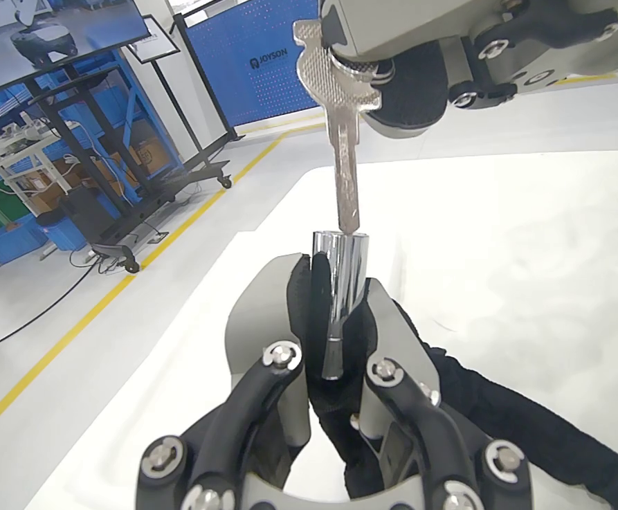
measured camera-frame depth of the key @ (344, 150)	4.3 inches
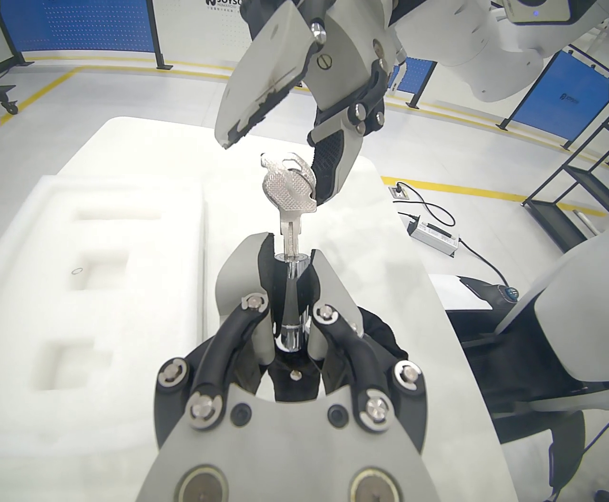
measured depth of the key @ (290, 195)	4.0 inches
